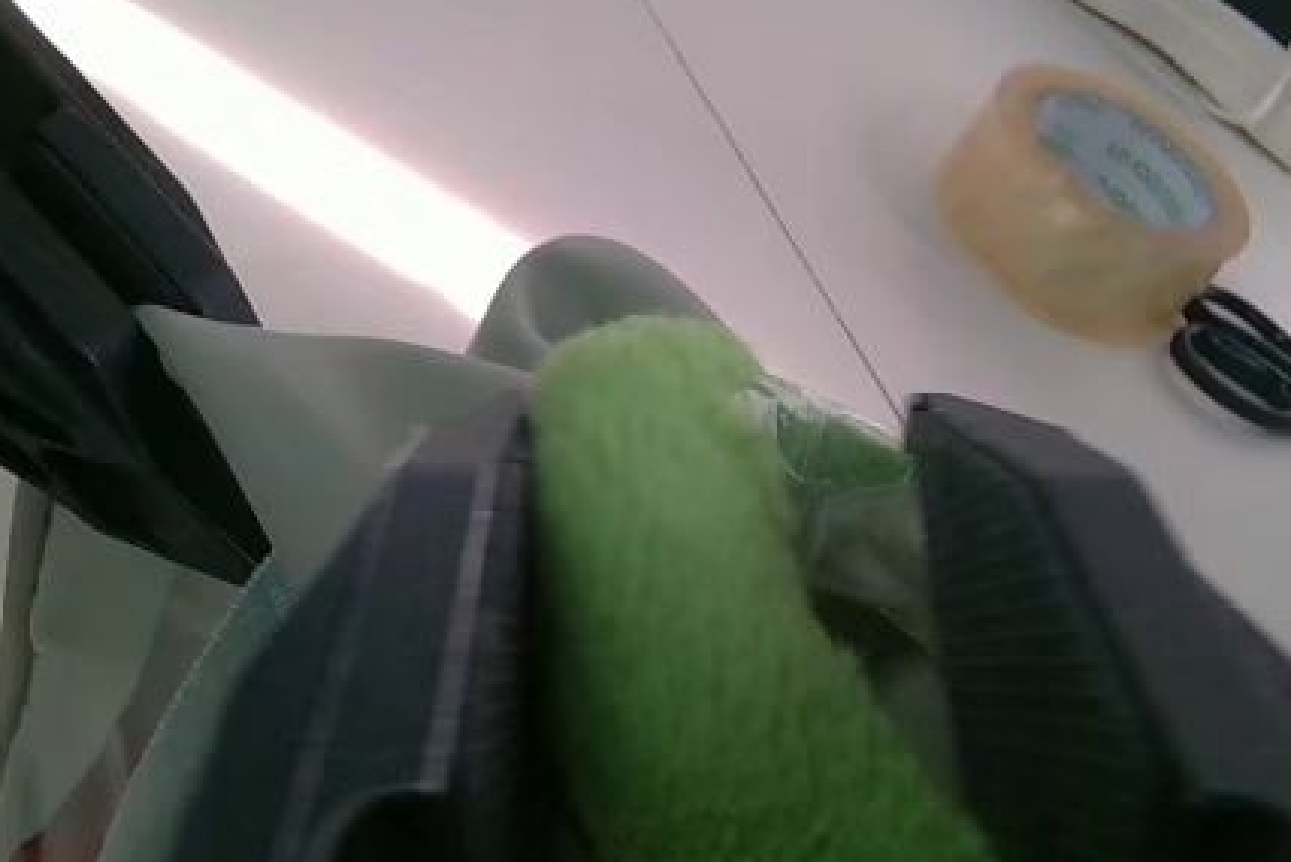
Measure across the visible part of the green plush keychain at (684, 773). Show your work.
Actual size: about 2.1 cm
Opposite edges: (581, 823), (873, 684)
Size in the image = sqrt((873 - 581)^2 + (823 - 684)^2) = 323 px
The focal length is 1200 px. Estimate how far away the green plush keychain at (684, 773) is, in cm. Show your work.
Distance = focal length * actual size / size in the image = 1200 * 2.1 / 323 = 7.8 cm
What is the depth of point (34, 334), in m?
0.119
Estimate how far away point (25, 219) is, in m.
0.123
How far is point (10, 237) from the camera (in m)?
0.120
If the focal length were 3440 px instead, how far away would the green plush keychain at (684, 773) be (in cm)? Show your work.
Distance = focal length * actual size / size in the image = 3440 * 2.1 / 323 = 22.4 cm
